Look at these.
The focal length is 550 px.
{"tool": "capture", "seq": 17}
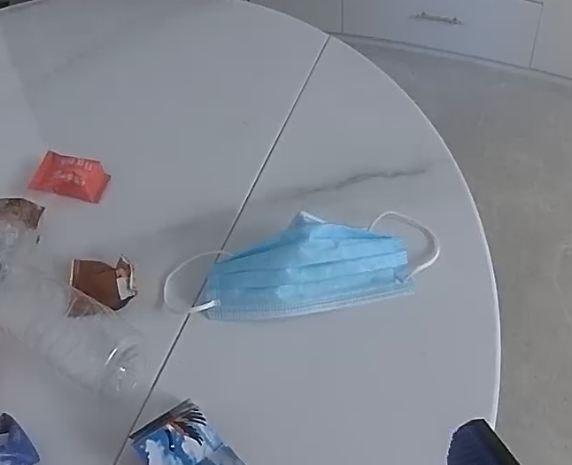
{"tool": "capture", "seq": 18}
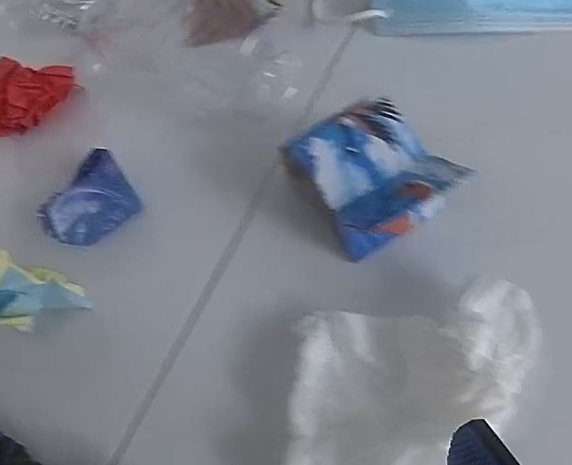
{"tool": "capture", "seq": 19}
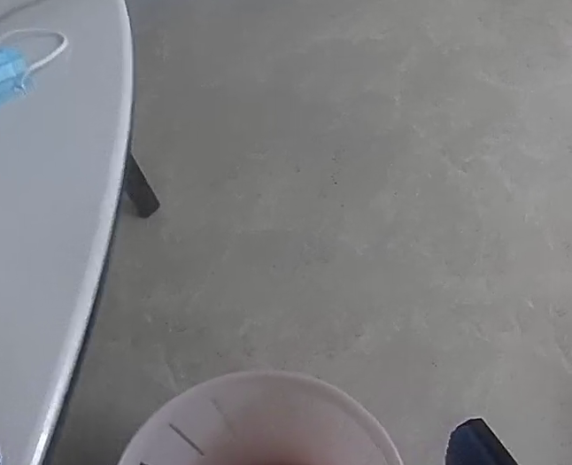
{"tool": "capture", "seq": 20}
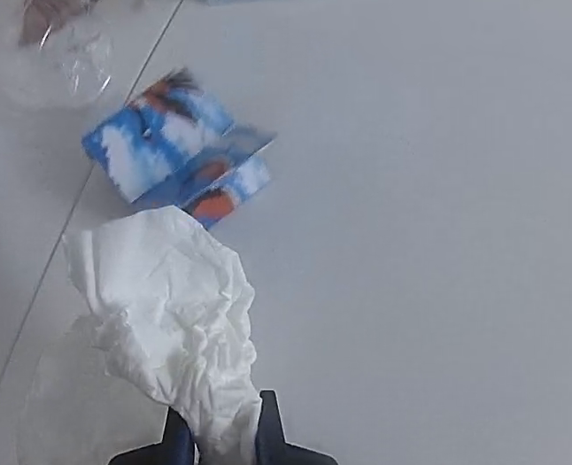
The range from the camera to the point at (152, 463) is 8.6 cm.
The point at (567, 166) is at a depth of 20.8 cm.
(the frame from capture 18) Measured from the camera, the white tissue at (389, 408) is 19.8 cm away.
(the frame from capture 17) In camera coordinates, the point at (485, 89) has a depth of 197.4 cm.
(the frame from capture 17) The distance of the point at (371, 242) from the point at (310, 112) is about 22.6 cm.
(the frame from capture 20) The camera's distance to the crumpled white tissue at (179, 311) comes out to 10.9 cm.
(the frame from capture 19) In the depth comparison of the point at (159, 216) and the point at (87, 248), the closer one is the point at (87, 248).
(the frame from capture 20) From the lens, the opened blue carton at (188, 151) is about 19.4 cm away.
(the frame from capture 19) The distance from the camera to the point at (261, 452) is 59.4 cm.
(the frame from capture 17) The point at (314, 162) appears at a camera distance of 54.6 cm.
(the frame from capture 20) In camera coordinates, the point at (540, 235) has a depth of 19.6 cm.
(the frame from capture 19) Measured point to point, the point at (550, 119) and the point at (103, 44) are 127.3 cm apart.
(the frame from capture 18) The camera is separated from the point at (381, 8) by 30.2 cm.
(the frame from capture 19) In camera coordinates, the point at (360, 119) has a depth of 133.8 cm.
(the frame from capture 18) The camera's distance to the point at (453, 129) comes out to 26.5 cm.
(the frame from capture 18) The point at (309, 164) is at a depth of 21.6 cm.
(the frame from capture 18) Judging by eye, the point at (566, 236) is 22.5 cm from the camera.
